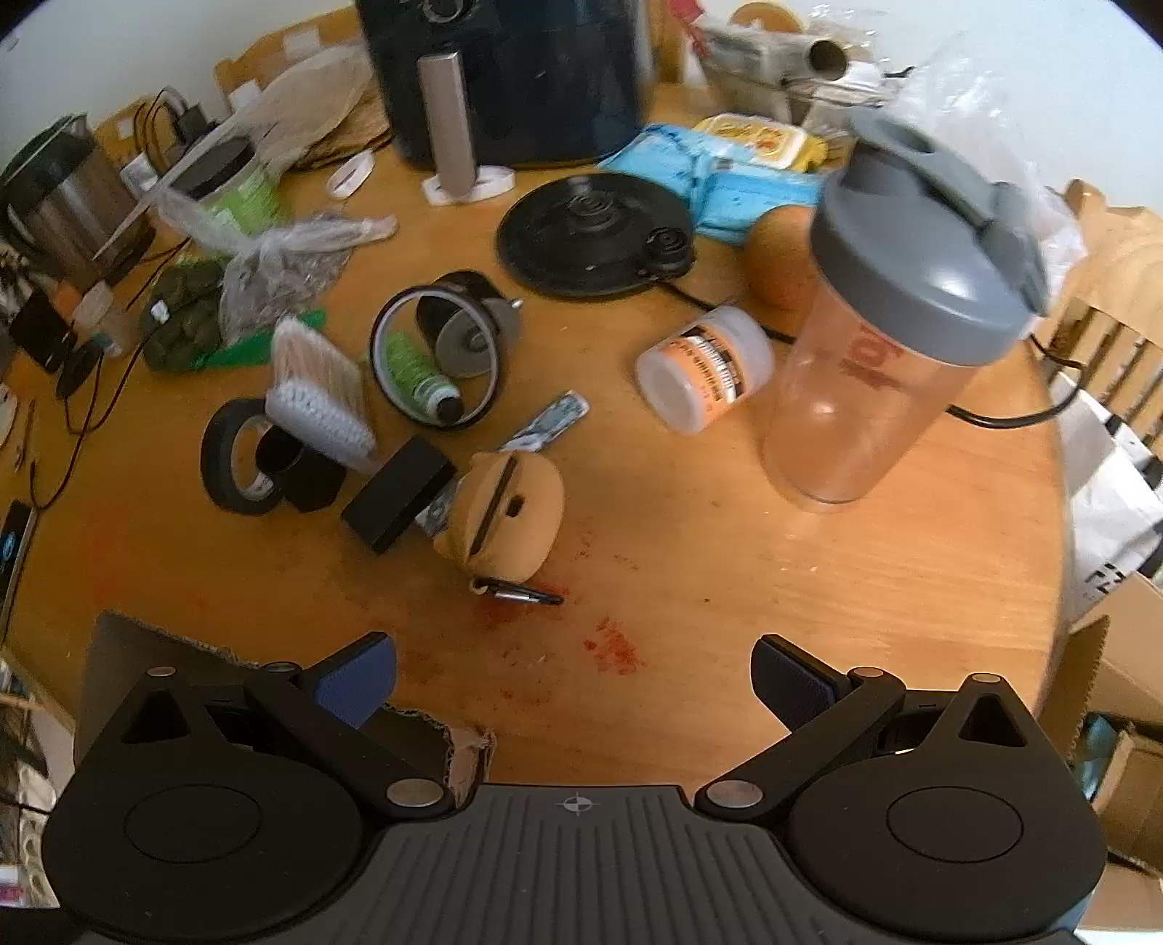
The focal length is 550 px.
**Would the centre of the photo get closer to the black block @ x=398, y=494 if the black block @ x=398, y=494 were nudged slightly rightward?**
yes

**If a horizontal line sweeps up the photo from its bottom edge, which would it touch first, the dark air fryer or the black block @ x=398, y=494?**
the black block

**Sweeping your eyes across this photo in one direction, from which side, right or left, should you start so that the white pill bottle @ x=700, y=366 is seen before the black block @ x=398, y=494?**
right

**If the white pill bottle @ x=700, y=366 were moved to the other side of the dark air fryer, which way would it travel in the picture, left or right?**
left

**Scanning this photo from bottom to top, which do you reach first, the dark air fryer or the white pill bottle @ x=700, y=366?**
the white pill bottle

